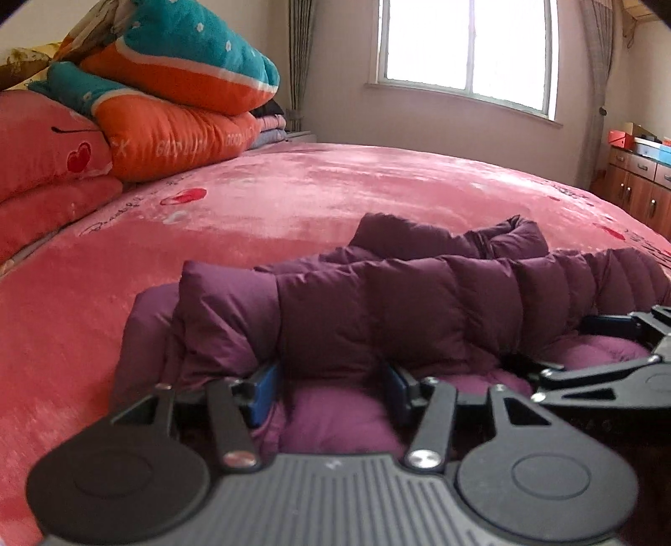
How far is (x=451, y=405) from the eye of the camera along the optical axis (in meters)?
0.08

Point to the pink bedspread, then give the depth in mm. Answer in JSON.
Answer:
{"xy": [294, 193], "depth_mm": 473}

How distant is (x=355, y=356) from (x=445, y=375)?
0.152ft

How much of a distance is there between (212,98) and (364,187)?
17.20 inches

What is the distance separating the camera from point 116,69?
0.35m

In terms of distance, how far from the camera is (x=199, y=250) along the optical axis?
0.31 m

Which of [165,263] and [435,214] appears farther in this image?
[435,214]

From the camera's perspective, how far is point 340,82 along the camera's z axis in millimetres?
1815

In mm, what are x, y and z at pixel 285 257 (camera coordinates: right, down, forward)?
(-46, -35, 301)

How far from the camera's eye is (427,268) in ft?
0.48

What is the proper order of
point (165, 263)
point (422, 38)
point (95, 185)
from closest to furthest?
point (165, 263), point (95, 185), point (422, 38)

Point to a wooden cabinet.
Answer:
(638,189)

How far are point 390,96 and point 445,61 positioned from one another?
50.2 centimetres

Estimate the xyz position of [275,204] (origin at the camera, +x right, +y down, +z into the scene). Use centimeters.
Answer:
(-8.2, -12.7, 42.7)

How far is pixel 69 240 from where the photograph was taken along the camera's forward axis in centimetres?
34.1

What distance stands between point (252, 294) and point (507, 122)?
225.9 cm

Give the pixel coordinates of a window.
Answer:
(466,46)

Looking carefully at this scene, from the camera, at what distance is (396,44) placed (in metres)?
1.63

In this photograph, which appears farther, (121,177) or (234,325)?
(121,177)

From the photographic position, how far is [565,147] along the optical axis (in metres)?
1.56
